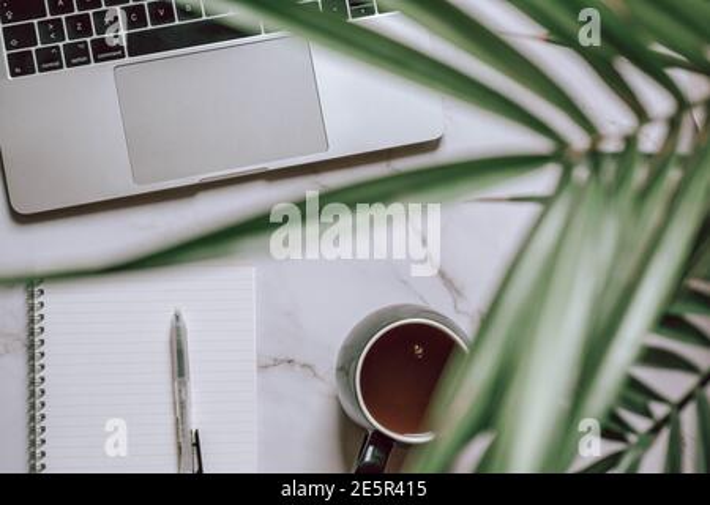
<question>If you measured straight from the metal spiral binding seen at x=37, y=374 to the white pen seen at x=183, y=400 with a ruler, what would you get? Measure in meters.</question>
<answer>0.101 m</answer>
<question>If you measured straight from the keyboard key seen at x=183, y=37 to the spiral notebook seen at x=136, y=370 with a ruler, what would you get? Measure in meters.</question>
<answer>0.232 m</answer>
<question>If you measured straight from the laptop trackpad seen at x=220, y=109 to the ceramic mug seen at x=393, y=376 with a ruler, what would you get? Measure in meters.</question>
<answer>0.220 m</answer>
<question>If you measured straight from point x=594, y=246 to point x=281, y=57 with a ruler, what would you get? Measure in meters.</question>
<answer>0.425 m</answer>
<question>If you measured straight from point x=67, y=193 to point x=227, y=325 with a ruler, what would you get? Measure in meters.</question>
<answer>0.142 m</answer>
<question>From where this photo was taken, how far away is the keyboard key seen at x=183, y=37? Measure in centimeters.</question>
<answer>90.6 cm</answer>
